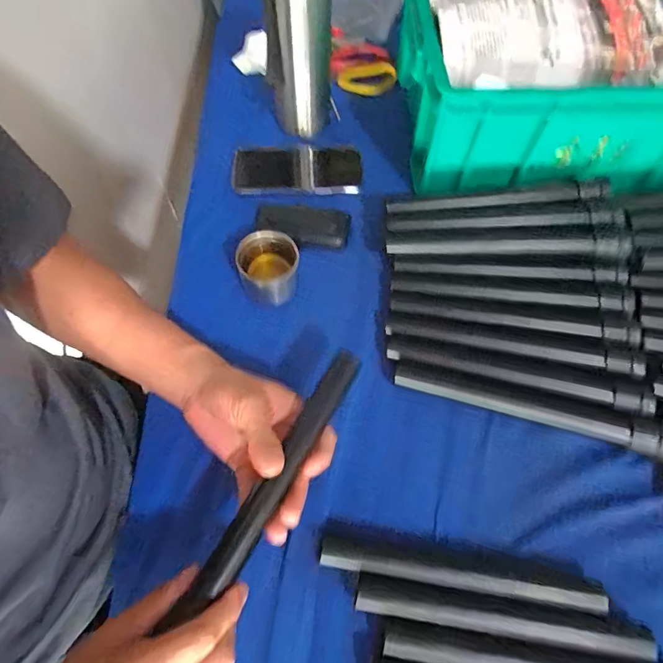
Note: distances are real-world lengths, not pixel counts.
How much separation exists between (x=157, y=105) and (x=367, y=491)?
104.3 cm

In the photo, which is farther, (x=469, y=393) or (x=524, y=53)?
(x=524, y=53)

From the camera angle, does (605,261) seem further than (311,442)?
Yes

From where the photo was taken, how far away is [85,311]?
380mm

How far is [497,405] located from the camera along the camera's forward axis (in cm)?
40.9

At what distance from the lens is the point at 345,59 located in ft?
2.159

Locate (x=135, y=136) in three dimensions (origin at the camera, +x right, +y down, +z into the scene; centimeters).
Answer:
(-45.8, -45.6, 101.8)

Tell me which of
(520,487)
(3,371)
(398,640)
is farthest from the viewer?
(520,487)

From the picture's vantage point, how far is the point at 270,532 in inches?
12.71

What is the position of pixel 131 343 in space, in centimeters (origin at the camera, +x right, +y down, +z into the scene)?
(-17.6, 1.1, 38.3)

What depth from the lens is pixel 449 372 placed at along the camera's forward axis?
16.60 inches

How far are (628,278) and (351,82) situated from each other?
1.498 feet

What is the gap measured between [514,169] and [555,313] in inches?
7.15

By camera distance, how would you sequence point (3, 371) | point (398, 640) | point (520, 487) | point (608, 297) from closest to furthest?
point (3, 371) < point (398, 640) < point (520, 487) < point (608, 297)

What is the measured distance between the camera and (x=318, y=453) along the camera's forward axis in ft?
1.150

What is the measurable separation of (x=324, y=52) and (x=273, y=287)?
339 mm

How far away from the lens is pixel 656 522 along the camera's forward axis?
368 millimetres

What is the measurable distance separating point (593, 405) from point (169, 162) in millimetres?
1113

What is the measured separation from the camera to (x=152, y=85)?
39.60 inches

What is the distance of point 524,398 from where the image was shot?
0.410 m

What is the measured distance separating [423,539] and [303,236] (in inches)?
13.07

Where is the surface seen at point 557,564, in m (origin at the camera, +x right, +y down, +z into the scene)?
(0.182, 0.188, 0.351)

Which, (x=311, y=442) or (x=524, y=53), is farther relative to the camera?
(x=524, y=53)
